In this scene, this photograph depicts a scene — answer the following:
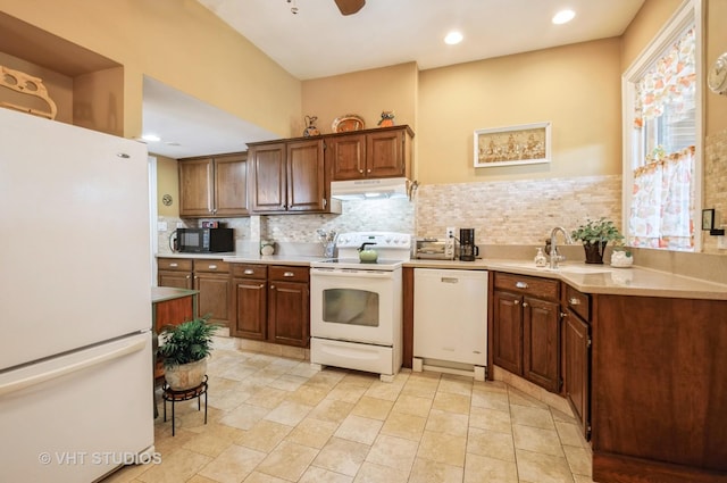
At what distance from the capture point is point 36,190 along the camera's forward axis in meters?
1.22

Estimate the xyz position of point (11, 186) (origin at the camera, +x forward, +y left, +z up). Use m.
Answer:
(1.15, 1.28, 0.20)

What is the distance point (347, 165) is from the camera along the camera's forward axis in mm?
3209

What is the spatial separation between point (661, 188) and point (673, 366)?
53.8 inches

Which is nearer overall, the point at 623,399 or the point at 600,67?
the point at 623,399

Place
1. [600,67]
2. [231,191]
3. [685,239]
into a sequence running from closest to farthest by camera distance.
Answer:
[685,239]
[600,67]
[231,191]

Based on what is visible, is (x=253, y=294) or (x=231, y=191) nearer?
(x=253, y=294)

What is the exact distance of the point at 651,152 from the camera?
7.88 ft

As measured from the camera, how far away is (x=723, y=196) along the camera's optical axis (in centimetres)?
158

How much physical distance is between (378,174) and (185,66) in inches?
68.6

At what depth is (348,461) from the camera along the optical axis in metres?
1.67

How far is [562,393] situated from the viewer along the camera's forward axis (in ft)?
6.73

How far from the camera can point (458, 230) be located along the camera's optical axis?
3.19 meters

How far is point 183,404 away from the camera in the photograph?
2246 millimetres

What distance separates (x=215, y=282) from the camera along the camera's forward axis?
12.3 feet

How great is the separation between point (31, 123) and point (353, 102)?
275 centimetres

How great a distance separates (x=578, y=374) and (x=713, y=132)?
4.76 ft

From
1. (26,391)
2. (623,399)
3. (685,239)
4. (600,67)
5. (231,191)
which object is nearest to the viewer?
(26,391)

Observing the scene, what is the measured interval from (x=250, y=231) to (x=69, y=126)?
2846 millimetres

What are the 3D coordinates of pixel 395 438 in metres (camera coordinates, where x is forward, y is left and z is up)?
(1.87, -0.19, -1.15)

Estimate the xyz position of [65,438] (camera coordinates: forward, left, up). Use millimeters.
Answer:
(1329, 1246, -821)

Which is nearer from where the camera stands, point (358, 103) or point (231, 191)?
point (358, 103)

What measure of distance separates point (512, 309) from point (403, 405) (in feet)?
3.55
